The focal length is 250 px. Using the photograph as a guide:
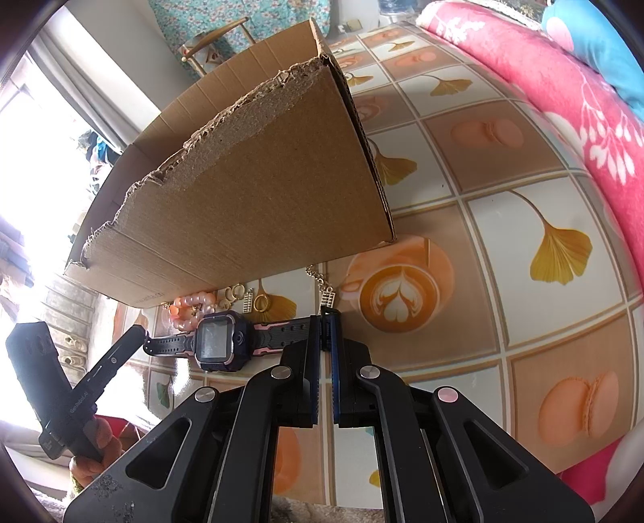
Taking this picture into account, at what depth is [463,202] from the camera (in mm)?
124

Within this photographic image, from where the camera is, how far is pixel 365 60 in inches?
10.43

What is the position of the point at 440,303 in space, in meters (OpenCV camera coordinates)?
(0.053, 0.018, 0.109)

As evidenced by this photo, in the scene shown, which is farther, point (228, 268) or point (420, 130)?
point (420, 130)

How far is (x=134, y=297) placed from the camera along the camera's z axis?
0.549 feet

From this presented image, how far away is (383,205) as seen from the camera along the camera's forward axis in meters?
0.109

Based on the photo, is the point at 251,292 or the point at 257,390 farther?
the point at 251,292

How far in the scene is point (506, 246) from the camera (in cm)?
10.4

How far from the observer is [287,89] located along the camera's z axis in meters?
0.060

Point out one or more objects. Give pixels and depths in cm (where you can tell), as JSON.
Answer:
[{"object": "gold rings", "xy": [234, 293]}, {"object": "watch", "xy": [215, 340], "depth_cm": 13.0}]

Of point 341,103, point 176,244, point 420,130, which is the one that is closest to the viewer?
point 341,103

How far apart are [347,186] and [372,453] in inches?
4.72

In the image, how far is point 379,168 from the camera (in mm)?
159

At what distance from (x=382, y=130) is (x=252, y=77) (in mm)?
167

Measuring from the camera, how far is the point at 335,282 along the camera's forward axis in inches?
5.34

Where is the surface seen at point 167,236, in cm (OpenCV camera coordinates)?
(-8.0, -1.4, 10.3)

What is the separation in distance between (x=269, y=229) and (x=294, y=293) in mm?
45

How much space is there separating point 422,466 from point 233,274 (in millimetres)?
140
